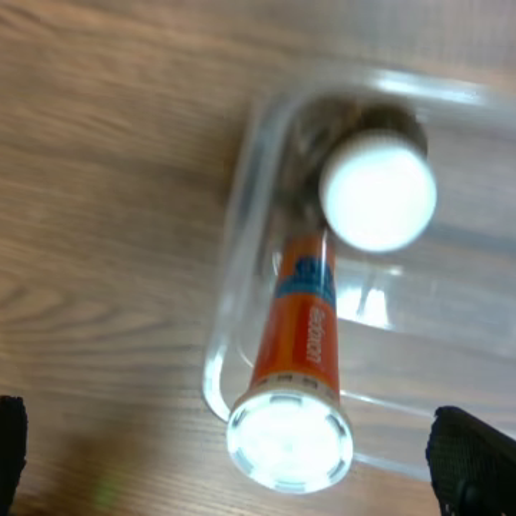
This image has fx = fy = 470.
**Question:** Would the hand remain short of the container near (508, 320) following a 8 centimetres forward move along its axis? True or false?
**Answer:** true

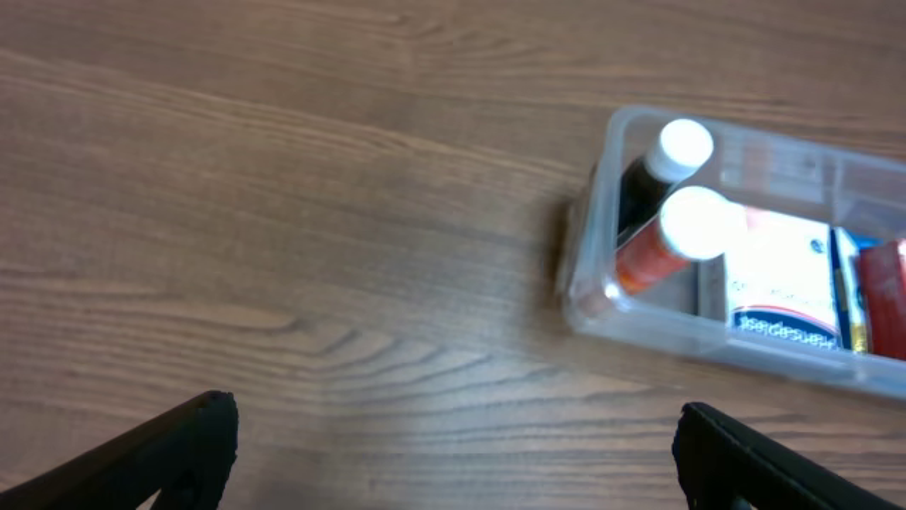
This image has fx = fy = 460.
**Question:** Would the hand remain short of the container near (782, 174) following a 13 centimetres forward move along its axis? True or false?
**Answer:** true

